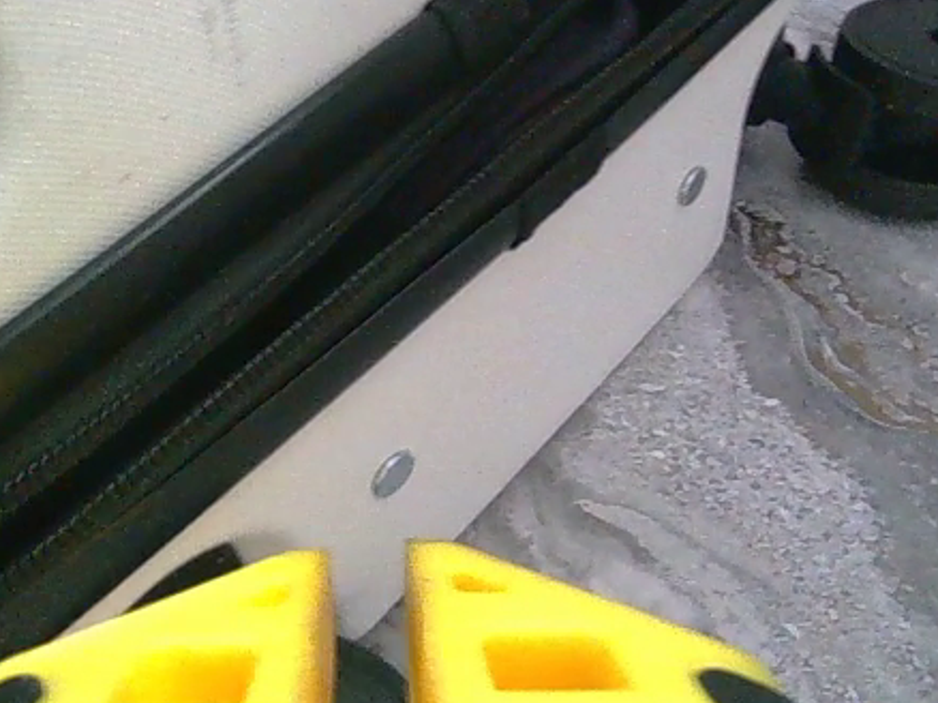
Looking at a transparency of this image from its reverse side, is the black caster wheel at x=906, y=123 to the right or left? left
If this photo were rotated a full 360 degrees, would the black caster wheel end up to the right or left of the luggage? right
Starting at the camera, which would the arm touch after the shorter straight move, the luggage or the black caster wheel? the luggage
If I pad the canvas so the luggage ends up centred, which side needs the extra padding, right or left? left
